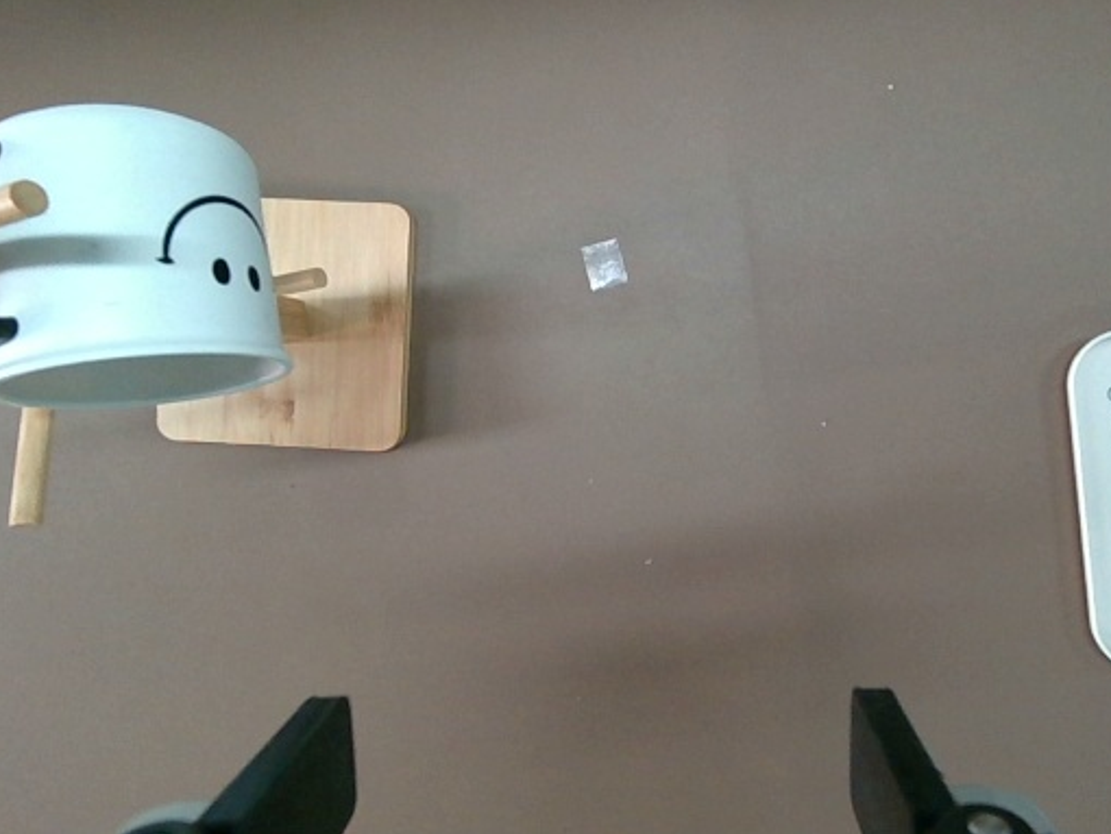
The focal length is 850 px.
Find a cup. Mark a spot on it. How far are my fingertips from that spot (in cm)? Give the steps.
Where the fingertips would meet: at (607, 711), depth ~ 16.4 cm
Cup: at (120, 253), depth ~ 26.5 cm
Ahead = object depth - fingertip depth = 26.5 - 16.4 = 10.1 cm
Right of the fingertips ~ -16.0 cm
Down from the fingertips ~ -10.6 cm
Total distance = sqrt(ahead**2 + right**2 + down**2) = sqrt(10.1**2 + (-16.0)**2 + (-10.6)**2) = 21.7 cm
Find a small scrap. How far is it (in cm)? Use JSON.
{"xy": [604, 266], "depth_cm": 54.5}
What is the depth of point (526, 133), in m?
0.544
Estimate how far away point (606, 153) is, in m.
0.544
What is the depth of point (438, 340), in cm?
54.9
